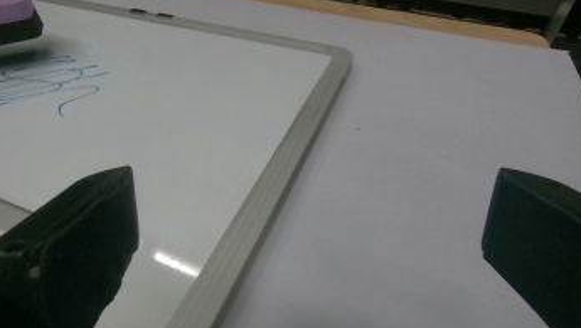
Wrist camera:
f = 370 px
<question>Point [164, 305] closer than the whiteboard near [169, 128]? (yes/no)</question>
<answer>Yes</answer>
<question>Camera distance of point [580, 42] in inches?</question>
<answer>Around 74.6 inches</answer>
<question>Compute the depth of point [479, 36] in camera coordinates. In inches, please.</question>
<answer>Around 16.4 inches</answer>
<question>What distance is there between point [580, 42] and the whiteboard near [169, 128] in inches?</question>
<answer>Around 91.6 inches</answer>
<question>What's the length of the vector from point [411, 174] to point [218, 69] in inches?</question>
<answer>Around 6.9 inches</answer>
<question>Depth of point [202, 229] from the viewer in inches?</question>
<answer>Around 7.4 inches</answer>
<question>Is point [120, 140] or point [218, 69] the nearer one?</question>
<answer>Point [120, 140]</answer>
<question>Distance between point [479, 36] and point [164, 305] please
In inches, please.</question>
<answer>Around 16.7 inches</answer>
